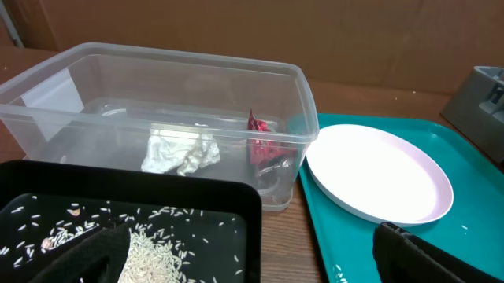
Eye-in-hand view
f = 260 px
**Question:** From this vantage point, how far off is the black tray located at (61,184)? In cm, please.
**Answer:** 26.7

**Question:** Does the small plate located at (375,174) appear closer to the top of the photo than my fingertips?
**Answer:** yes

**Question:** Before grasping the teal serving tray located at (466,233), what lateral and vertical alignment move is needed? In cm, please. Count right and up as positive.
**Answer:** [24.9, -15.2]

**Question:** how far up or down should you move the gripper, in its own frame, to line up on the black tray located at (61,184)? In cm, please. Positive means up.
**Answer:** -8.5

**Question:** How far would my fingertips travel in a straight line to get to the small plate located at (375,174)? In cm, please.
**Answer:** 30.9

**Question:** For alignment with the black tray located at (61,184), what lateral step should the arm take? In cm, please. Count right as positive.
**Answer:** -20.1

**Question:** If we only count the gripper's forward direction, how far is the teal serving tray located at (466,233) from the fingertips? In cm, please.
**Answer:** 14.8

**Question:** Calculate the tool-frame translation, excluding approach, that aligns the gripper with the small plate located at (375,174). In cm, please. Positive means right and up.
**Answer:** [16.9, -12.3]

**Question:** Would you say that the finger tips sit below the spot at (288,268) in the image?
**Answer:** no

